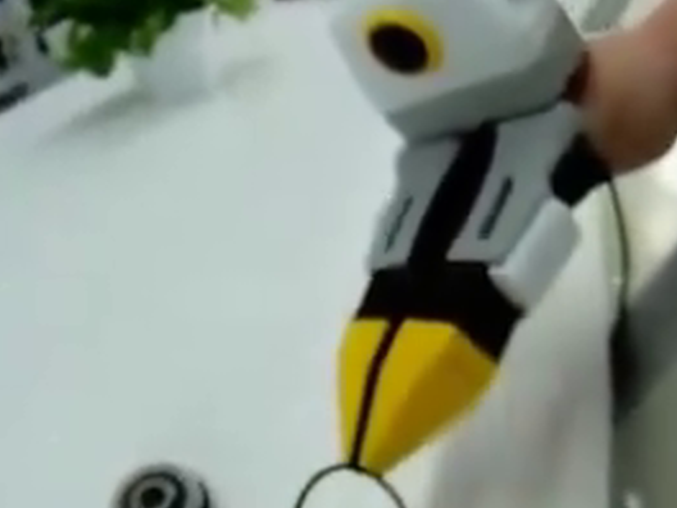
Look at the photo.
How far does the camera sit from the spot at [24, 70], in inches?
79.4 inches.
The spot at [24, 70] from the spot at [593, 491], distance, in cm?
252.5 centimeters.
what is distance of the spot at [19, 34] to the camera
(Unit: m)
1.923 meters.
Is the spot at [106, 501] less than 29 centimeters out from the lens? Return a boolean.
True
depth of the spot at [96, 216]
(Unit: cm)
48.2 centimeters.
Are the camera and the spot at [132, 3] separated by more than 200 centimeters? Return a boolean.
False
